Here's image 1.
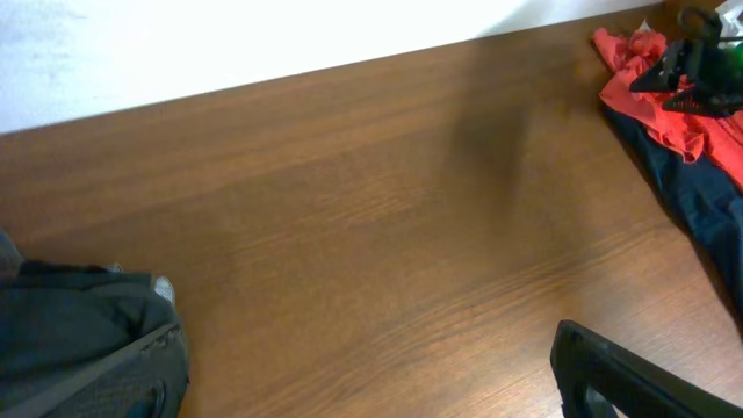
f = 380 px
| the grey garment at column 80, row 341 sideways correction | Left 20.4 centimetres. |
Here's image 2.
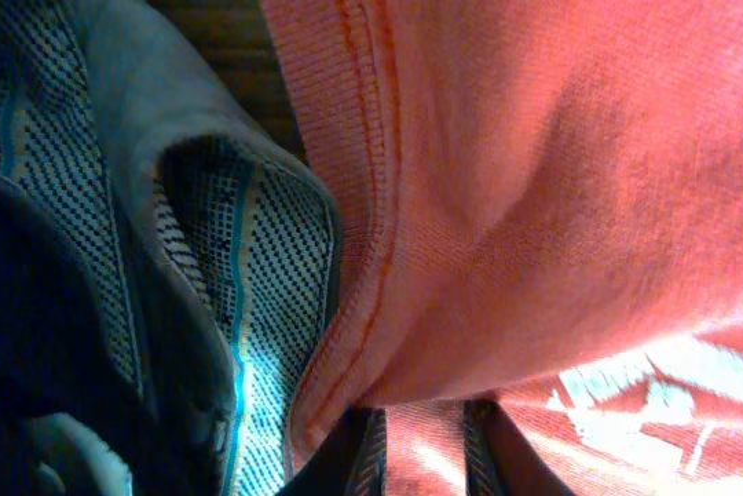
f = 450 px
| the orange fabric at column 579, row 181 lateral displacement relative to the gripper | Right 2.8 centimetres. |
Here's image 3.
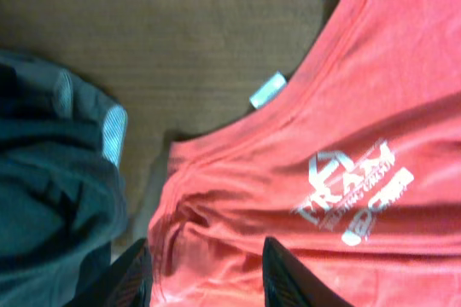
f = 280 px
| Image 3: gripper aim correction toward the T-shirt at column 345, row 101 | Right 11.6 centimetres, up 0.8 centimetres. |
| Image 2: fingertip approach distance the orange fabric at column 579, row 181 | 0.6 centimetres. |
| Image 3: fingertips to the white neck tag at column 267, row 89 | 17.5 centimetres. |
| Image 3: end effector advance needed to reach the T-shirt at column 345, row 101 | 16.1 centimetres. |
